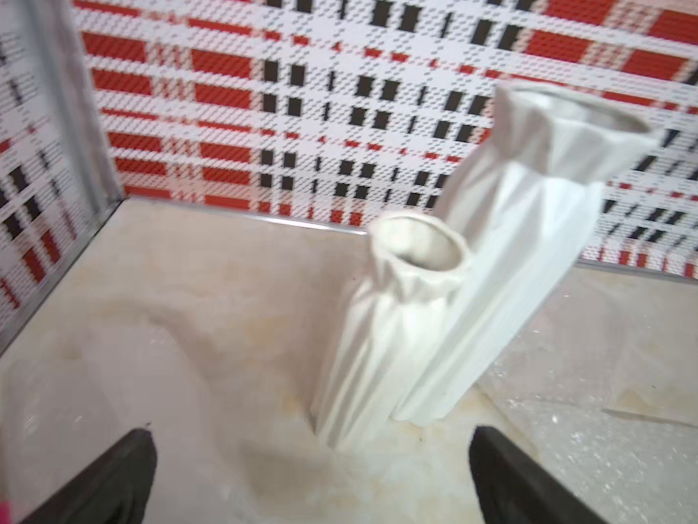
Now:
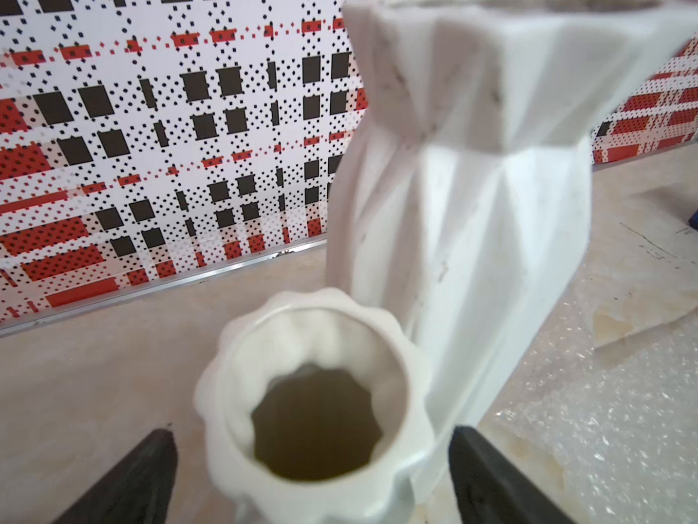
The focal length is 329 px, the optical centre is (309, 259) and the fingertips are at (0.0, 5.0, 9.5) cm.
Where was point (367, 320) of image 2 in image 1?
[450, 236]
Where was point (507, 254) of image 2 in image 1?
[534, 226]
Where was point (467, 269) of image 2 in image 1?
[512, 228]
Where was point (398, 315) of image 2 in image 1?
[466, 241]
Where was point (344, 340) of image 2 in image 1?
[433, 246]
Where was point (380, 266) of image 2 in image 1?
[465, 217]
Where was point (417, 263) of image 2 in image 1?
[486, 217]
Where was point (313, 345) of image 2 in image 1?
[414, 243]
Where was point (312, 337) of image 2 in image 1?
[416, 240]
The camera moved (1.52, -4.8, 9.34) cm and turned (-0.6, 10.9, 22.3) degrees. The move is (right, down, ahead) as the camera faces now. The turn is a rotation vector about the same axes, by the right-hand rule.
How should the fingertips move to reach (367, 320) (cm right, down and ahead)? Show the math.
Match in image 1: (450, 236)
Lens distortion: small
Without the rotation = (450, 236) rotated by (0.6, -10.9, -22.3) degrees = (364, 197)
Parallax in y = 197 - 320 = -123 px
Pixels from centre = 197 - 259 = -62 px
Depth = (focal length * move down - pixels from centre * move ahead) / parallax = (329 * (-4.8) - (-62) * 9.34) / (-123) = (-1579.2 - (-579.08)) / (-123) = -1000.12 / (-123) = 8.1 cm
Right of the camera = (x - centre x) * depth / focal length = (367 - 309) * 8.1 / 329 = 1.4 cm
Down from the camera = (y - centre y) * depth / focal length = (320 - 259) * 8.1 / 329 = 1.5 cm
Offset = (right, down, depth) - fingertips = (1.4, 1.5, 8.1) - (0.0, 5.0, 9.5) = (1.4, -3.5, -1.4) cm
Between the fingers? no
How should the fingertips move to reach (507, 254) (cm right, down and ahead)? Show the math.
Match in image 1: (534, 226)
Lens distortion: small
Without the rotation = (534, 226) rotated by (0.6, -10.9, -22.3) degrees = (427, 162)
Parallax in y = 162 - 254 = -92 px
Pixels from centre = 162 - 259 = -97 px
Depth = (focal length * move down - pixels from centre * move ahead) / parallax = (329 * (-4.8) - (-97) * 9.34) / (-92) = (-1579.2 - (-905.98)) / (-92) = -673.22 / (-92) = 7.3 cm
Right of the camera = (x - centre x) * depth / focal length = (507 - 309) * 7.3 / 329 = 4.4 cm
Down from the camera = (y - centre y) * depth / focal length = (254 - 259) * 7.3 / 329 = -0.1 cm
Offset = (right, down, depth) - fingertips = (4.4, -0.1, 7.3) - (0.0, 5.0, 9.5) = (4.4, -5.1, -2.2) cm
Between the fingers? no
